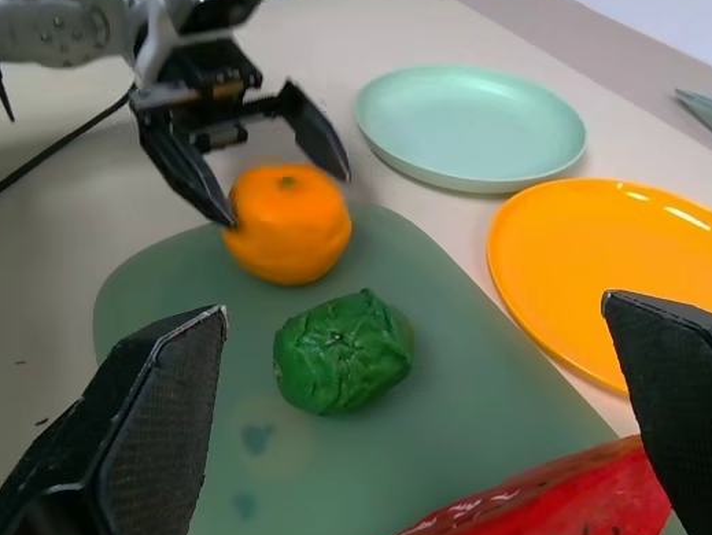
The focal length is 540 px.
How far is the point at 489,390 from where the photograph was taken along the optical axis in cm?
27.8

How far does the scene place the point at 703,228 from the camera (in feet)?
1.230

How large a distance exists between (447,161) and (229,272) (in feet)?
0.703

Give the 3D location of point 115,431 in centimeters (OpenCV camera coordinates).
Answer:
(-2.8, 1.9, 6.1)

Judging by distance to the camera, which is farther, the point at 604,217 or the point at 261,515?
the point at 604,217

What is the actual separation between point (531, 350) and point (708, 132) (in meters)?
0.377

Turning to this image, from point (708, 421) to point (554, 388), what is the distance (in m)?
0.223

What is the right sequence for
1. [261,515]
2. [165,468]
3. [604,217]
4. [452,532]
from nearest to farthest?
[165,468]
[452,532]
[261,515]
[604,217]

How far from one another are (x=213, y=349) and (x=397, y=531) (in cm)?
17.0

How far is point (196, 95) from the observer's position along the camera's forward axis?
0.974 feet

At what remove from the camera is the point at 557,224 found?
1.252 feet

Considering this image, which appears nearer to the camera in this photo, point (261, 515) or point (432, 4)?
point (261, 515)

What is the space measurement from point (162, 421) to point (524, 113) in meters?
0.501

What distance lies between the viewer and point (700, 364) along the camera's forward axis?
0.072 metres

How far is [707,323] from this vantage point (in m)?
0.075

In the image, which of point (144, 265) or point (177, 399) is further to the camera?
point (144, 265)

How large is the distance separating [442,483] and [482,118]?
362mm

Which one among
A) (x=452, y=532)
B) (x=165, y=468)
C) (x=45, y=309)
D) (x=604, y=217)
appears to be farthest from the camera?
(x=604, y=217)

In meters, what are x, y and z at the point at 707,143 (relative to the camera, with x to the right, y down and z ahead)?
(0.334, -0.118, 0.508)

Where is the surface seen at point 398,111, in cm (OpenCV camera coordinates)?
(3.9, -14.3, 50.2)

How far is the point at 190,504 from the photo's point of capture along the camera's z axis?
3.10 inches

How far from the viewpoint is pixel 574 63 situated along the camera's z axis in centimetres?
64.3

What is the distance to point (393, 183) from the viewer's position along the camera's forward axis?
0.414 meters
